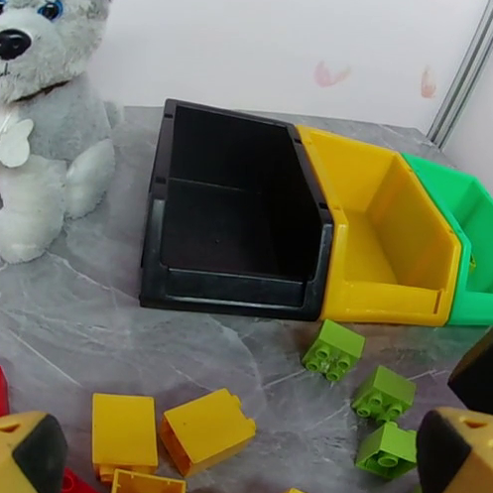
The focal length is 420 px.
Input: In this gripper-camera view, which is closer to the fingertips: the black bin near (239, 227) or the grey husky plush?
Output: The grey husky plush.
Input: left or right: gripper position relative to the yellow bin near (397, 250) in the image?
Output: Left.
Input: Using the grey husky plush as the baseline, is the yellow bin near (397, 250) farther from the camera or closer to it?
Output: Farther.
Input: Starting from the grey husky plush, which way in the image do you go to reach the yellow bin near (397, 250): up or down?
Output: Down.
